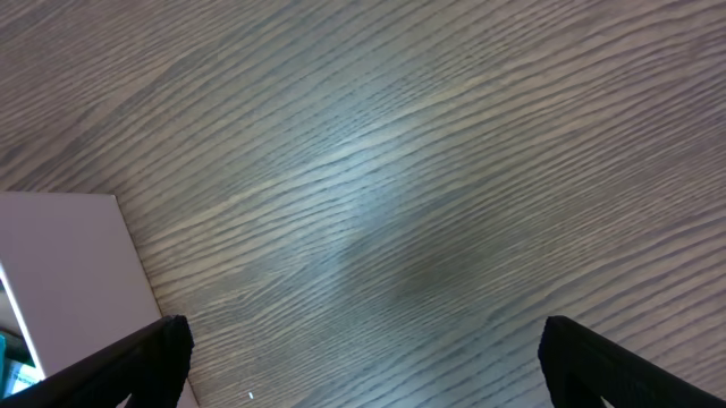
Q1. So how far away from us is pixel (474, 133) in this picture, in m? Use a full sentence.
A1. The z-distance from the camera to pixel (474, 133) is 0.278 m.

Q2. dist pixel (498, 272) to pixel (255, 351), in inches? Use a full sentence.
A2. Going straight from pixel (498, 272) to pixel (255, 351) covers 7.8 in.

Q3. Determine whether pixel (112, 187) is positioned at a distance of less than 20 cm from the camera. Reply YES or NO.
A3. NO

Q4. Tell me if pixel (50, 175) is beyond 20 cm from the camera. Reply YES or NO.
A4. YES

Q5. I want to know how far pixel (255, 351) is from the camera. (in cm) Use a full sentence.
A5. The range from the camera to pixel (255, 351) is 28.9 cm.

